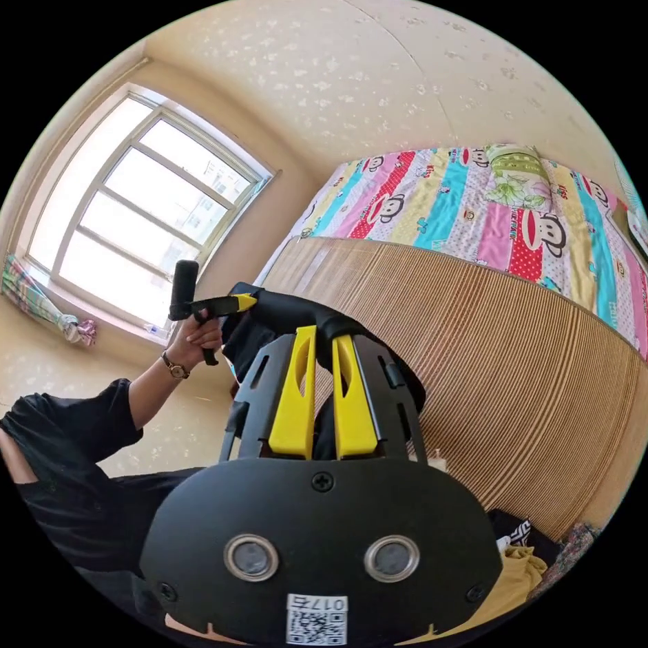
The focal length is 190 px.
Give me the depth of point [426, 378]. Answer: 43 cm
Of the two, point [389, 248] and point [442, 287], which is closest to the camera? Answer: point [442, 287]
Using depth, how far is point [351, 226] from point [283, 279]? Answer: 47 cm
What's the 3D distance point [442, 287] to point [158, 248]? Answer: 207 cm
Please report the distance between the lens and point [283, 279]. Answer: 105 cm
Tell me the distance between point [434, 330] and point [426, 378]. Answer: 13 cm
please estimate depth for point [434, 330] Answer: 47 cm
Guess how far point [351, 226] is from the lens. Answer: 88 cm
